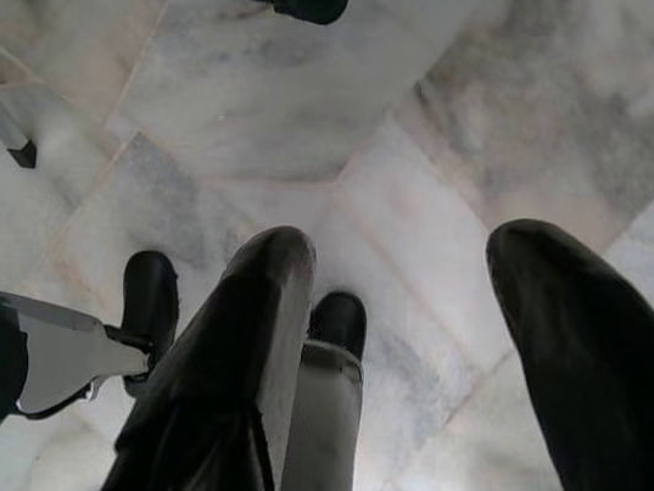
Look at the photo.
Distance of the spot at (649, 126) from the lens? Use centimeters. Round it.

The camera is separated from the spot at (649, 126) by 58 cm.

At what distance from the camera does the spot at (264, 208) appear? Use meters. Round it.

The distance between the lens and the spot at (264, 208) is 0.63 m.

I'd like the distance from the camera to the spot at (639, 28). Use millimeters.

The distance between the lens and the spot at (639, 28) is 580 mm.

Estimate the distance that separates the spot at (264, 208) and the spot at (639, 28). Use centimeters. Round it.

In the real scene, the spot at (264, 208) and the spot at (639, 28) are separated by 51 cm, point to point.

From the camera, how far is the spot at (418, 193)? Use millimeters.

The z-distance from the camera to the spot at (418, 193) is 613 mm.

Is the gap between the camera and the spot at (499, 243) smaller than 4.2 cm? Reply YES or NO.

NO

